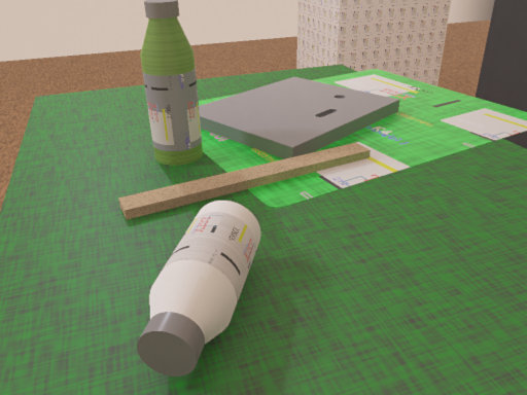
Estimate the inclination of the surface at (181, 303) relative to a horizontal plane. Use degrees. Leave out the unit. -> 26
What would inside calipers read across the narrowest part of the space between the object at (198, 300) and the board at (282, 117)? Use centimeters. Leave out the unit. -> 16.6
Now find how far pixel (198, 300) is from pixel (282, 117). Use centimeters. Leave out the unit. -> 33.9
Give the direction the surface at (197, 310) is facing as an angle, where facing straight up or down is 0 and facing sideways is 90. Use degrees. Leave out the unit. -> 45
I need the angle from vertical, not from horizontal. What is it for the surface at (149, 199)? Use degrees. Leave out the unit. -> 88
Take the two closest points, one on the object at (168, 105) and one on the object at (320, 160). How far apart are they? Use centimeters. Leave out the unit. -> 5.6
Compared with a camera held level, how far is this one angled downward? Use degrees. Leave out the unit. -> 29
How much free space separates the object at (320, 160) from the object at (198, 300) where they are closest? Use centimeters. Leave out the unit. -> 7.3
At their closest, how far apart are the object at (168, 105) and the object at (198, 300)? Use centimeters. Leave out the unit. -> 15.6
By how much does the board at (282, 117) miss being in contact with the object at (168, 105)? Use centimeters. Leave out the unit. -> 4.0
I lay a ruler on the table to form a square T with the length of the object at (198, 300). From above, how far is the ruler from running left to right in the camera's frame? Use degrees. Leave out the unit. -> 12
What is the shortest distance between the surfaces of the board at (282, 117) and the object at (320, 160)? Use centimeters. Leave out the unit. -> 0.7
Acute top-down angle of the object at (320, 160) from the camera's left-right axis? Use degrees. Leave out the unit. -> 27
